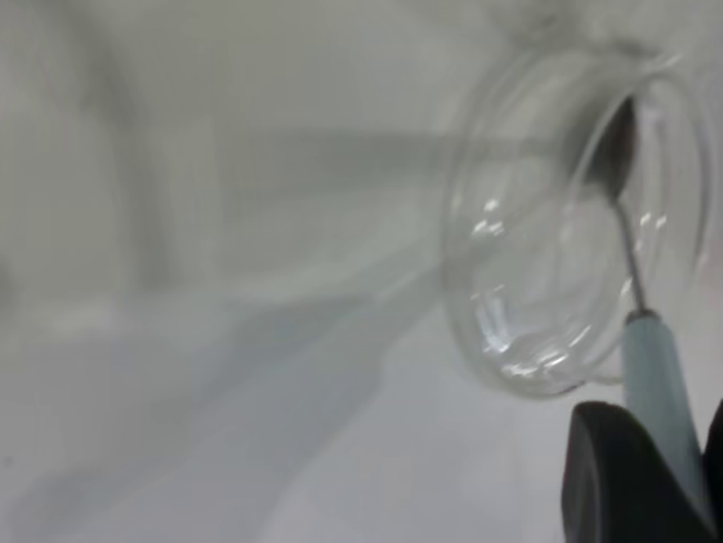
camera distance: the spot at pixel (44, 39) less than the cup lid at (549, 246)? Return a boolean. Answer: true
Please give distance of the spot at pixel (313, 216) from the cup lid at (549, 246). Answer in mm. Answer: approx. 80 mm
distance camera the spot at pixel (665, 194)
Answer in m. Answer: approx. 0.244 m
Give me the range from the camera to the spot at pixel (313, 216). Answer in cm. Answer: approx. 15.2 cm
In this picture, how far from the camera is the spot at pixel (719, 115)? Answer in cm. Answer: approx. 25.9 cm
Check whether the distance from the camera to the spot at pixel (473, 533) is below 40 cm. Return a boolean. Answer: true
